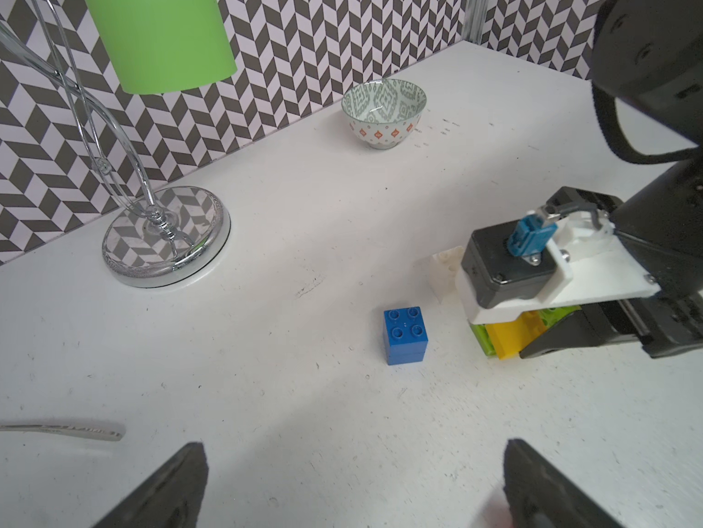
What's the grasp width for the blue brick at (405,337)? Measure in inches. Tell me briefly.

Measured across, the blue brick at (405,337) comes to 1.3 in.

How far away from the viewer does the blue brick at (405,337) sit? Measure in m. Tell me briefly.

In this image, the depth of the blue brick at (405,337) is roughly 0.248 m.

